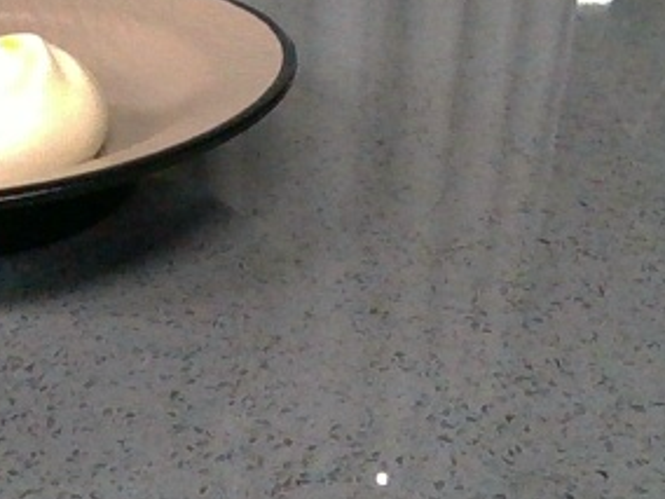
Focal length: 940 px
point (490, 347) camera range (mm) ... 259
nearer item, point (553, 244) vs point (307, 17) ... point (553, 244)
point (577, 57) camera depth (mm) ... 486
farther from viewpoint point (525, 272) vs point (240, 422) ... point (525, 272)
